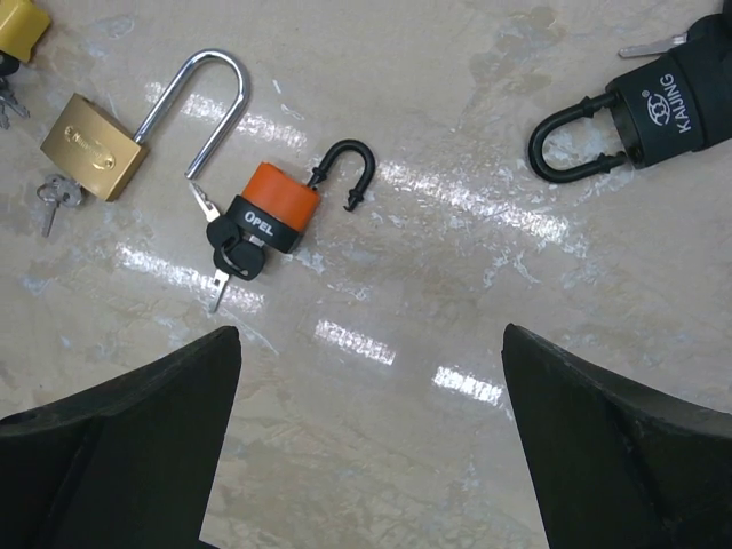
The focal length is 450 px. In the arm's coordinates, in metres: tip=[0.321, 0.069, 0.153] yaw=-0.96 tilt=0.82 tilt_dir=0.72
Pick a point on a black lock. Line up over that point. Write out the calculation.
Black lock: at (669, 105)
Where the gripper would land: (397, 294)
Offset right in the picture ~ 0.146 m
Offset up in the picture ~ 0.105 m
Picture right, in the arm's axes = (cos(yaw), sin(yaw)) = (cos(-0.96), sin(-0.96)) = (0.574, -0.819)
Picture up, in the arm's axes = (-sin(yaw), cos(yaw)) = (0.819, 0.574)
Move = offset right * picture right + offset up * picture up = 0.146 * (0.574, -0.819) + 0.105 * (0.819, 0.574) = (0.170, -0.059) m
Goal = tip + move = (0.321, 0.069) + (0.170, -0.059) = (0.491, 0.010) m
Distance to move = sqrt(0.170**2 + (-0.059)**2) = 0.180 m
Lined up to begin with (within 0.02 m)? 0.180 >= 0.02, so no
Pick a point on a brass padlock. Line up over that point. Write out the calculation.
Brass padlock: at (87, 143)
Where the gripper would land: (397, 294)
Offset right in the picture ~ -0.199 m
Offset up in the picture ~ 0.097 m
Picture right, in the arm's axes = (cos(yaw), sin(yaw)) = (cos(-0.96), sin(-0.96)) = (0.574, -0.819)
Picture up, in the arm's axes = (-sin(yaw), cos(yaw)) = (0.819, 0.574)
Move = offset right * picture right + offset up * picture up = -0.199 * (0.574, -0.819) + 0.097 * (0.819, 0.574) = (-0.035, 0.219) m
Goal = tip + move = (0.321, 0.069) + (-0.035, 0.219) = (0.286, 0.288) m
Distance to move = sqrt((-0.035)**2 + 0.219**2) = 0.222 m
Lined up to begin with (within 0.02 m)? 0.222 >= 0.02, so no
